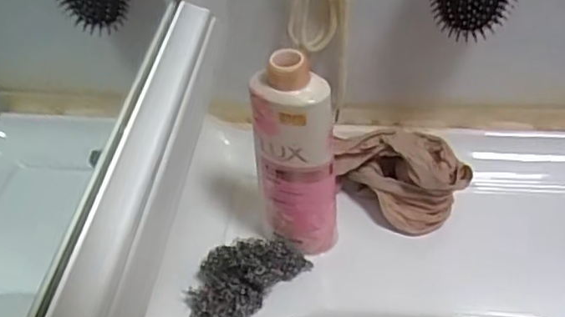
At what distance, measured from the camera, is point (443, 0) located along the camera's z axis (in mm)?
495

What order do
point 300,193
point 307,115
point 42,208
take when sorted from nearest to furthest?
point 307,115 → point 300,193 → point 42,208

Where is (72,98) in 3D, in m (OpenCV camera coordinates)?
(-0.227, -0.065, 0.679)

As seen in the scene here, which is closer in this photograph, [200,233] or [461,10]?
[461,10]

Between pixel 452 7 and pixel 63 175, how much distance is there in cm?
41.5

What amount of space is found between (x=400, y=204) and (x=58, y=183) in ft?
1.13

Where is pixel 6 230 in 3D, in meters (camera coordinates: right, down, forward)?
(-0.262, 0.069, 0.600)

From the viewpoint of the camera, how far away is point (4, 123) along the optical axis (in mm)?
667

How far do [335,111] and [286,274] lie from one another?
0.612 ft

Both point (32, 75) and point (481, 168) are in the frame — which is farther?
point (32, 75)

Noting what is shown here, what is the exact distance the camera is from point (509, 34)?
1.727ft

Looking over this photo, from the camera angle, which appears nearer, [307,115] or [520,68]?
[307,115]

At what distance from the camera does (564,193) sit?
0.60 m

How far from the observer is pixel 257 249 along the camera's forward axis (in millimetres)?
555

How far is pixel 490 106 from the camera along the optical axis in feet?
2.06

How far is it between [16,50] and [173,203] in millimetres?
233

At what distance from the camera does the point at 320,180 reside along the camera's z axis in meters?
0.52

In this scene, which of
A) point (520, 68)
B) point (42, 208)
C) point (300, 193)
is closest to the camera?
point (300, 193)

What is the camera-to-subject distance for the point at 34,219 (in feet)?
2.03

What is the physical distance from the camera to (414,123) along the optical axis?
647mm

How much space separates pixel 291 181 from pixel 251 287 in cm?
9.9

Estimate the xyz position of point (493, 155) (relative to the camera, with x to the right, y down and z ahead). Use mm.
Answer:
(205, -3, 603)

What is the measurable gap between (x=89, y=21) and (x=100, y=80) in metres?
0.12
